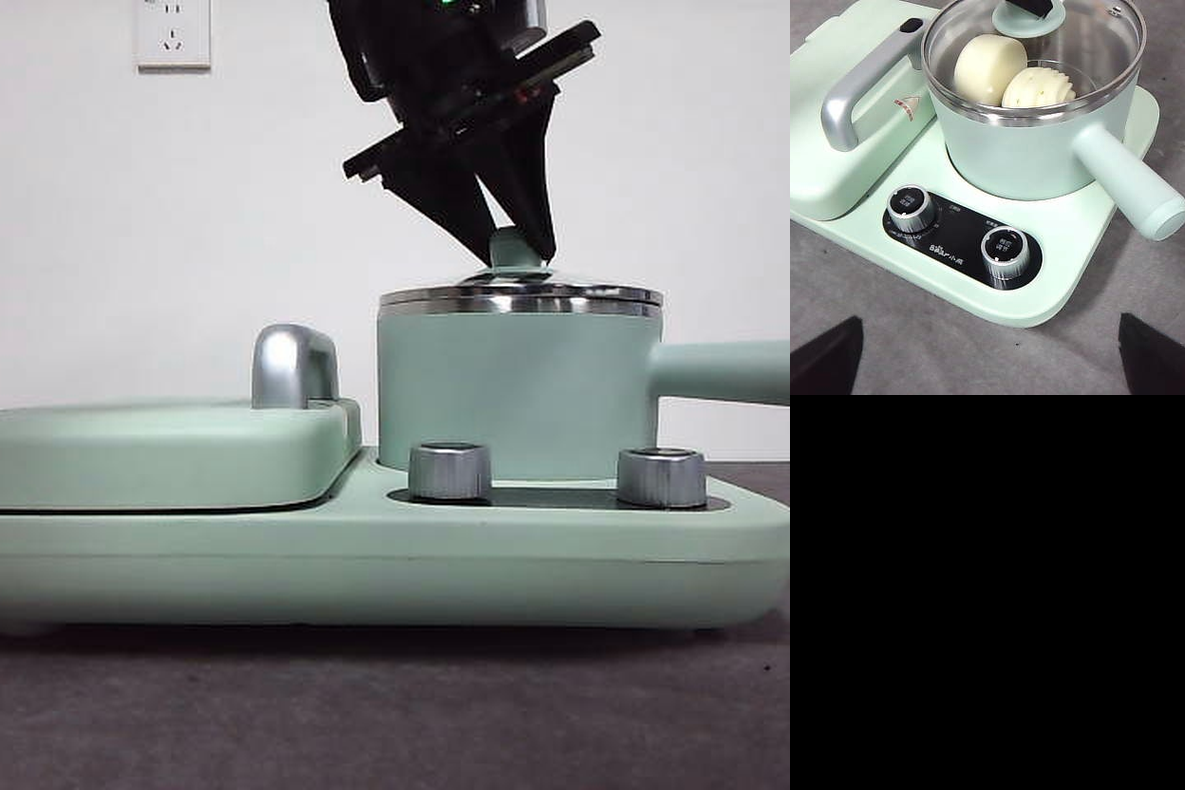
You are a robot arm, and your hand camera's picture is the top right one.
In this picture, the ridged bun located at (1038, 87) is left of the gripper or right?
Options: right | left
right
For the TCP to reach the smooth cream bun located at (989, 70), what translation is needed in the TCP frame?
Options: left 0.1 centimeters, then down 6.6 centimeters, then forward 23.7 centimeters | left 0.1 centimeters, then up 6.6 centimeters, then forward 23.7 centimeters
left 0.1 centimeters, then up 6.6 centimeters, then forward 23.7 centimeters
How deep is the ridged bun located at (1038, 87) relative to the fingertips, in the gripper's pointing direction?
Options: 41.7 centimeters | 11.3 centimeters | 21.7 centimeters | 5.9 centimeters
21.7 centimeters
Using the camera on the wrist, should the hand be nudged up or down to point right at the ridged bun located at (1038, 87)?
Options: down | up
up
